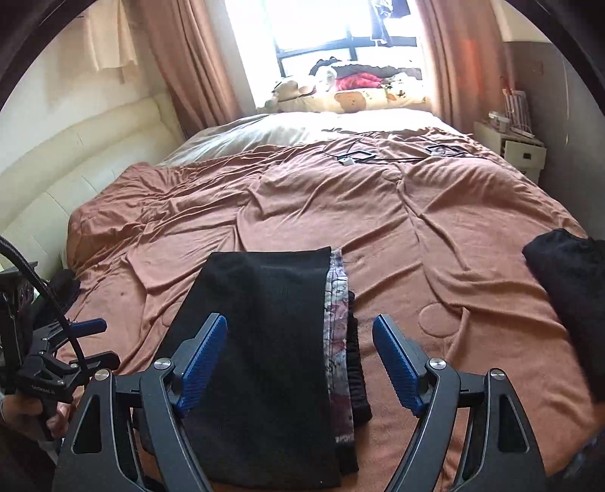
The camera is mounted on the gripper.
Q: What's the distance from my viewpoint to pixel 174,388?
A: The distance between the lens and pixel 174,388 is 6.8 cm.
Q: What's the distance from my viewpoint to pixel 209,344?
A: The distance between the lens and pixel 209,344 is 9.6 cm.
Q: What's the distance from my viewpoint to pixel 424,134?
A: The distance between the lens and pixel 424,134 is 73.3 cm.
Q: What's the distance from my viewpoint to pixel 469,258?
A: The distance between the lens and pixel 469,258 is 29.9 cm.
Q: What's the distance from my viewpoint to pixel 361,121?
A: The distance between the lens and pixel 361,121 is 103.4 cm.
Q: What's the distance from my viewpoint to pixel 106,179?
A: The distance between the lens and pixel 106,179 is 91.2 cm.
